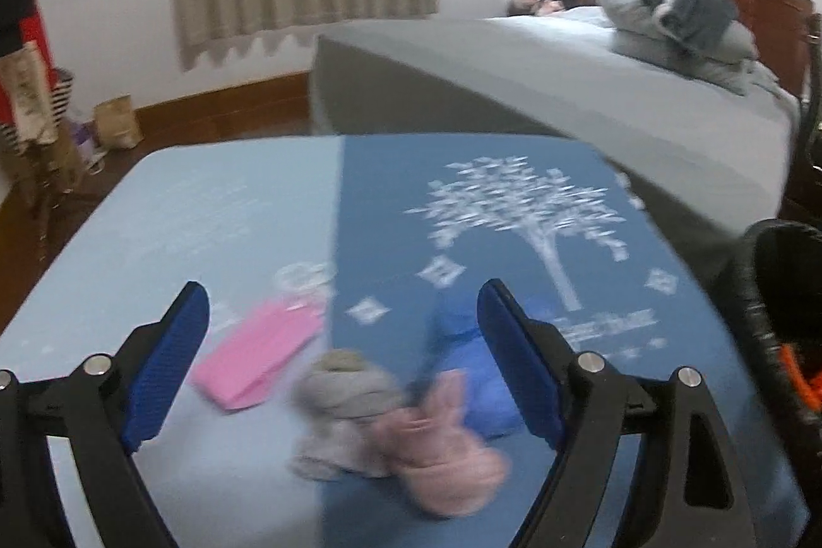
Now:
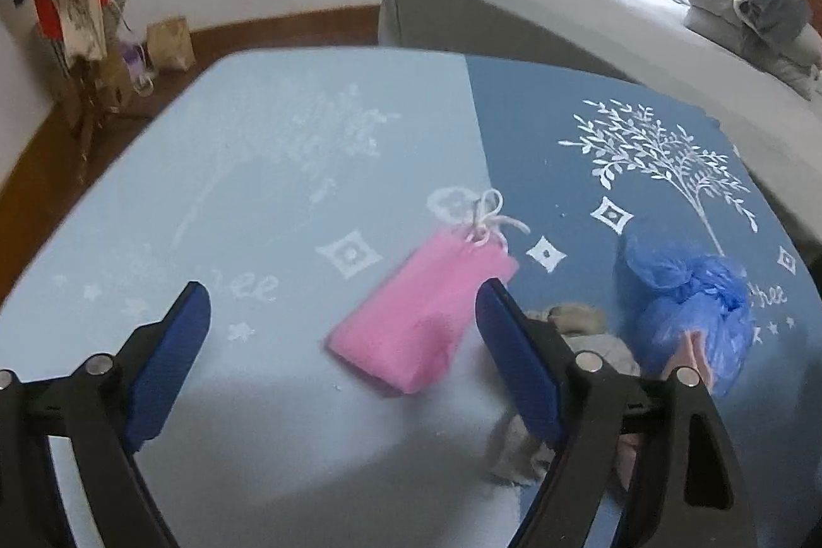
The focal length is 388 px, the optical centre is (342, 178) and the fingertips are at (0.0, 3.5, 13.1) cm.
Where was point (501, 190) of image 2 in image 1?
[338, 262]
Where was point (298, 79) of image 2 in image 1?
[201, 174]
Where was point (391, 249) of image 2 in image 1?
[246, 313]
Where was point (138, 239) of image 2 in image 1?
[77, 311]
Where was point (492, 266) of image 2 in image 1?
[304, 325]
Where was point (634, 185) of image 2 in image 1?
[474, 240]
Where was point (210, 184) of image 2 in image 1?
[125, 270]
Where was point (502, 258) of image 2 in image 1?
[311, 319]
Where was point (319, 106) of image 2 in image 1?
[212, 198]
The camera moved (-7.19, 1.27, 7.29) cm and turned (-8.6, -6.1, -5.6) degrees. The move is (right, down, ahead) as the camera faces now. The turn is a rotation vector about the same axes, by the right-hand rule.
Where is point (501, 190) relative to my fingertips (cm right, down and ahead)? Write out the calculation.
Match in image 1: (338, 262)
Lens distortion: too large to triangulate
Estimated depth ≈ 22.1 cm
Right of the camera ≈ 9.6 cm
Down from the camera ≈ 0.8 cm
From the fingertips = (right, down, depth) - fingertips = (9.6, 0.8, 22.1) - (0.0, 3.5, 13.1) = (9.6, -2.7, 9.0) cm
Is that point where the fingertips would close? no
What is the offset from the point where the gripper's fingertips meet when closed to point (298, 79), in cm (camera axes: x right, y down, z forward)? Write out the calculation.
Match in image 1: (201, 174)
Lens distortion: too large to triangulate
Estimated depth ≈ 35.2 cm
Right of the camera ≈ -4.1 cm
Down from the camera ≈ -9.2 cm
From the fingertips = (right, down, depth) - fingertips = (-4.1, -9.2, 35.2) - (0.0, 3.5, 13.1) = (-4.1, -12.7, 22.1) cm
Is that point where the fingertips would close? no
